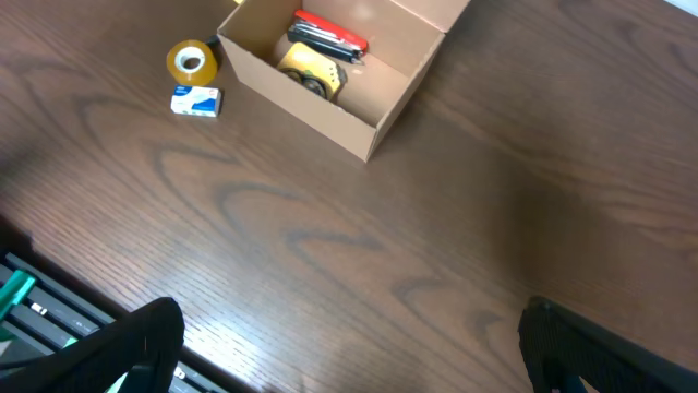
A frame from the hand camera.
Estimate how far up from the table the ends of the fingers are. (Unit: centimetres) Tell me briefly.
The fingertips are 31.0 cm off the table.
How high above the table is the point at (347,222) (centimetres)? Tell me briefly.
Relative to the table, the height of the point at (347,222) is 0.0 cm.
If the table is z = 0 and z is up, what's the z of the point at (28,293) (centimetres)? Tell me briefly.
Relative to the table, the height of the point at (28,293) is 2.1 cm.
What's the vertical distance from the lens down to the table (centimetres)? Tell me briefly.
The lens's height over the table is 41.0 cm.
